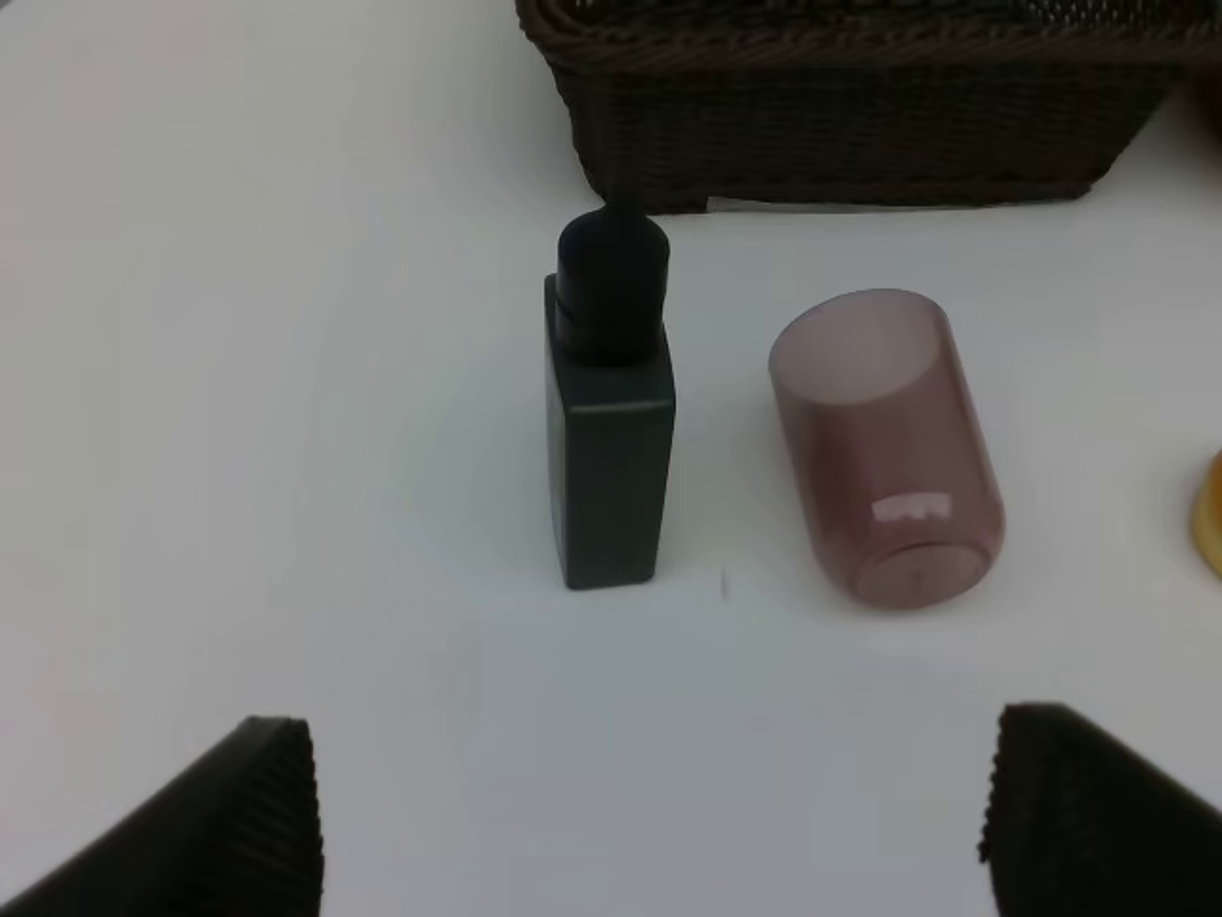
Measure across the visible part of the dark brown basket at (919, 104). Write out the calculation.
Physical span ≈ 24.4 cm
Opposite edges: (568, 106), (1156, 106)
Span in the image = 1156 − 568 = 588 px
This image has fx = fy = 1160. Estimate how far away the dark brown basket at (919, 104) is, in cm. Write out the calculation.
Distance = focal length × physical span / span in the image = 1160 × 24.4 / 588 = 48.1 cm
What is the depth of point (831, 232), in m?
0.537
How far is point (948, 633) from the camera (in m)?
0.409
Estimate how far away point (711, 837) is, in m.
0.361
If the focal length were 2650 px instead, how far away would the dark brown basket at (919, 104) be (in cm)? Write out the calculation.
Distance = focal length × physical span / span in the image = 2650 × 24.4 / 588 = 110.0 cm
